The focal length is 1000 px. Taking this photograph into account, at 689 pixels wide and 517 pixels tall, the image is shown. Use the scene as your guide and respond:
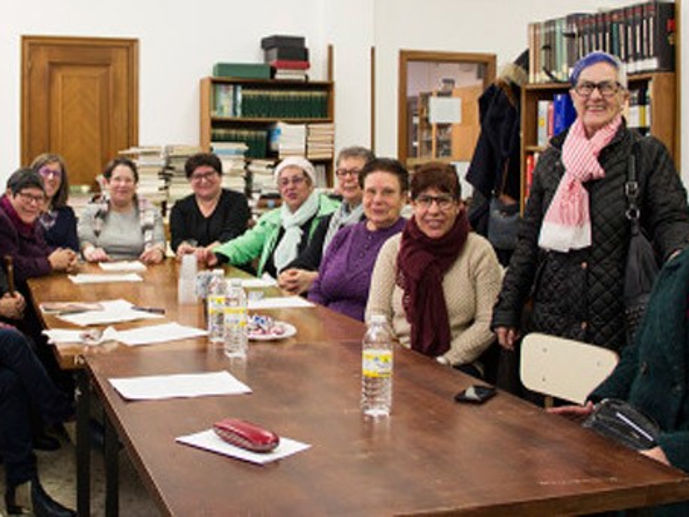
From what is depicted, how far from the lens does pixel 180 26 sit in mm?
7918

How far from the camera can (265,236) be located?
5456 millimetres

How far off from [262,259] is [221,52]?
318cm

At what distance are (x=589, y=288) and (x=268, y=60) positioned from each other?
5.30 metres

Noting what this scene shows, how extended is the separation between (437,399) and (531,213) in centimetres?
126

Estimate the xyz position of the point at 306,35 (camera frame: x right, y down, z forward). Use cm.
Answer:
(-32, -185, 829)

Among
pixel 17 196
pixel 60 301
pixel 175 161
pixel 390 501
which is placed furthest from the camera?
pixel 175 161

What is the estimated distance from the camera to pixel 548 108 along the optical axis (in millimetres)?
5660

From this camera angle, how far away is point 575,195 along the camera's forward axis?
319 centimetres

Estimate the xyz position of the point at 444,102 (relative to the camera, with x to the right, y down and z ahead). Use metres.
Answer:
(0.98, -1.53, 9.85)

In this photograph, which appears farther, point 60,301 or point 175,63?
point 175,63

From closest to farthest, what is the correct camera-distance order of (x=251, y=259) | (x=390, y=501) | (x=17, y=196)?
(x=390, y=501) < (x=17, y=196) < (x=251, y=259)

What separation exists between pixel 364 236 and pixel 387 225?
0.11 meters

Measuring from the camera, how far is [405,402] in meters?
2.30

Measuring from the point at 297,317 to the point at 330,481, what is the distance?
183 centimetres

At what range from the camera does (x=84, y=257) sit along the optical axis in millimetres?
5489

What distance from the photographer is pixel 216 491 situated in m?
1.68

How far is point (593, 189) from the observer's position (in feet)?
10.5

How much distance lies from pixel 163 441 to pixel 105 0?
6400 millimetres

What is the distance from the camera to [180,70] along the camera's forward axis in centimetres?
793

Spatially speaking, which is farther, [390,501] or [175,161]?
[175,161]

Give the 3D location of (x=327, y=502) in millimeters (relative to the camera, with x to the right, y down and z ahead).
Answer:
(-28, 401, 1642)
